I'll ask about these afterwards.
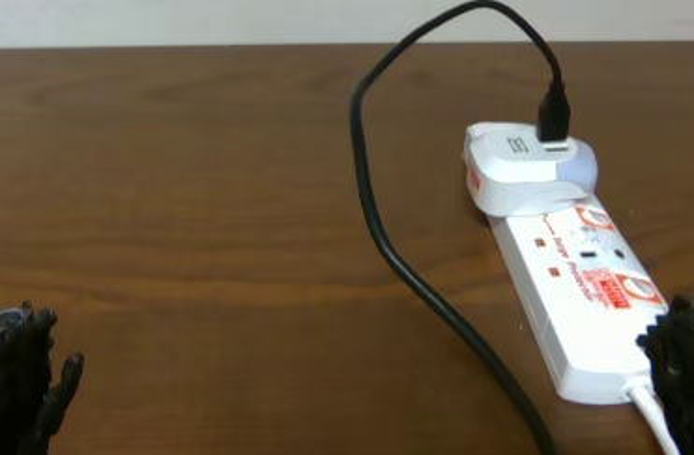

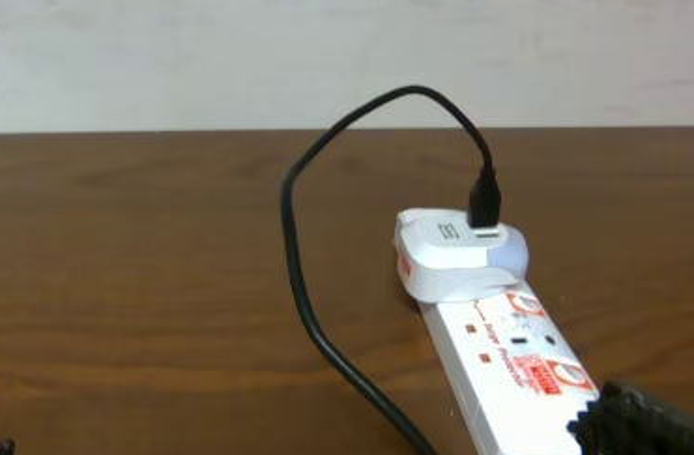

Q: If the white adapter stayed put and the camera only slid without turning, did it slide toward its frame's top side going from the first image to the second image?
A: yes
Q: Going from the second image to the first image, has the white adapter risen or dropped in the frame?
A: risen
